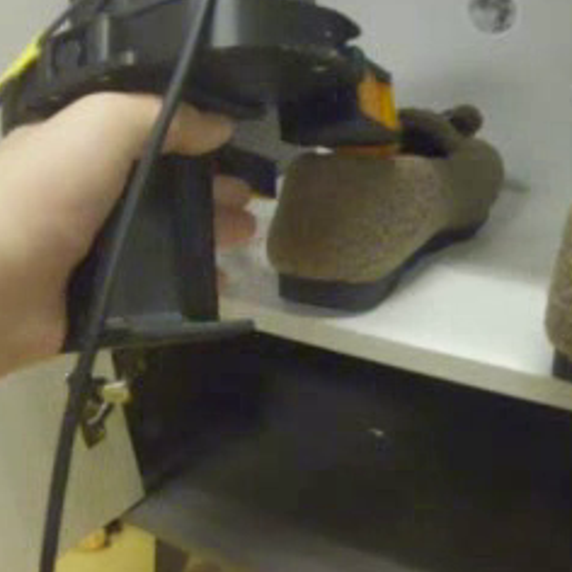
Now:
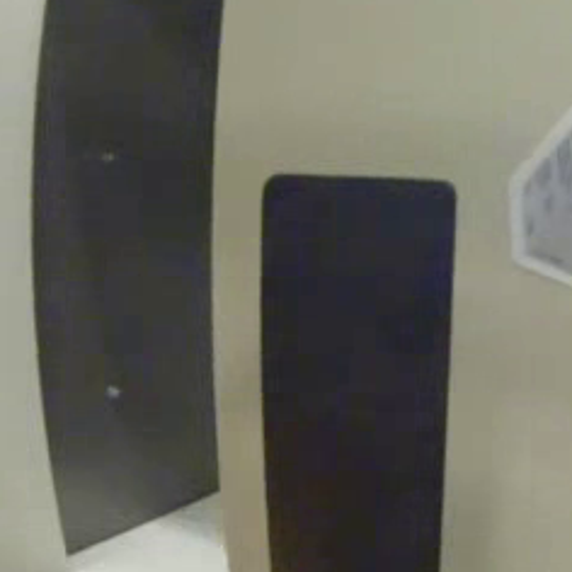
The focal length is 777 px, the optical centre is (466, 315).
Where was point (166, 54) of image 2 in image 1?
out of view
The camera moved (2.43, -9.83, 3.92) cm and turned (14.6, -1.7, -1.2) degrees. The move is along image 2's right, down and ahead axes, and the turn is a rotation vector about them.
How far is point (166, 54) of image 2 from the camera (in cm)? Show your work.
In image 1: out of view, so can't triangulate
Estimated depth ≈ 44.4 cm
